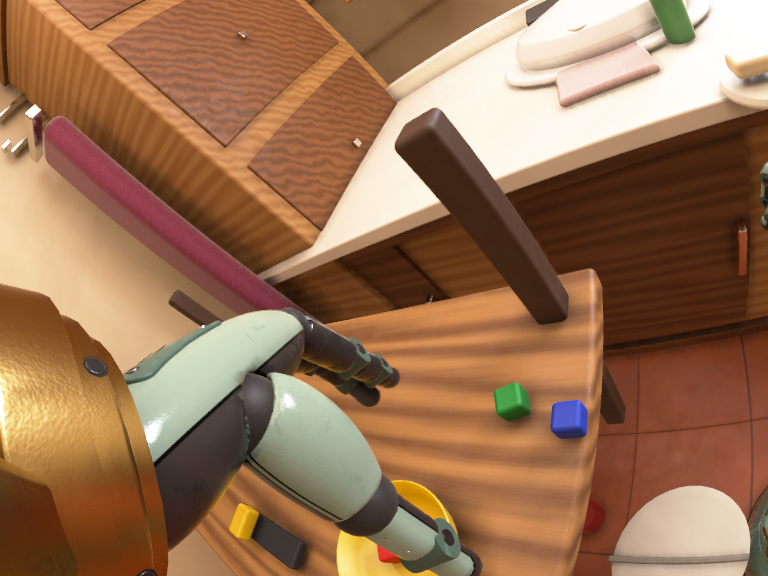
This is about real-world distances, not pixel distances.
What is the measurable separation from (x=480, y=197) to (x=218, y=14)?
4.001 feet

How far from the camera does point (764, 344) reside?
70.0 cm

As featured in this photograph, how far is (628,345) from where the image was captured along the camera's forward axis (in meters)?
1.041

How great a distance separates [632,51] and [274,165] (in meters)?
0.959

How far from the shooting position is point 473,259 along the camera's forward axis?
38.47 inches

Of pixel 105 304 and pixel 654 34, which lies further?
pixel 105 304

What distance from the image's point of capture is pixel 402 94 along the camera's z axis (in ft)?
4.880

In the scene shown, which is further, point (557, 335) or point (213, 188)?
point (213, 188)

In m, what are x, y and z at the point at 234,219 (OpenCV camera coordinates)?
(-0.465, -0.213, 1.078)

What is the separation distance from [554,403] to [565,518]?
12.2 cm

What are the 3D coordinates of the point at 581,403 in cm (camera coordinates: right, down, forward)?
(19.8, 11.6, 32.4)

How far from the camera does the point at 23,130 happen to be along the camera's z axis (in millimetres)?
828

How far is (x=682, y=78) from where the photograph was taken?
409mm

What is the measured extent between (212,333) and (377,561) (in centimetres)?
44.0

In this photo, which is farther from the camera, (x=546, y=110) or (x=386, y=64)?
(x=386, y=64)

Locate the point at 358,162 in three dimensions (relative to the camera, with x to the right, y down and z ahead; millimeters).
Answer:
(-91, -445, 1265)

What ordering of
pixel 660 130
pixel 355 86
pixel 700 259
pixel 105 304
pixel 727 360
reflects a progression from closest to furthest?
pixel 660 130
pixel 700 259
pixel 727 360
pixel 105 304
pixel 355 86

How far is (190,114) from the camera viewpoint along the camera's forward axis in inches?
32.96

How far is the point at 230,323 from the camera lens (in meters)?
0.090

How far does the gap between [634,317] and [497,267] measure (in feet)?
2.634

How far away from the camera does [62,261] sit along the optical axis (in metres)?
0.940

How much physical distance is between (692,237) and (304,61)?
4.371ft

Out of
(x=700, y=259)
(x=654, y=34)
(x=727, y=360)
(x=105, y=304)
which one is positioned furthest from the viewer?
(x=105, y=304)
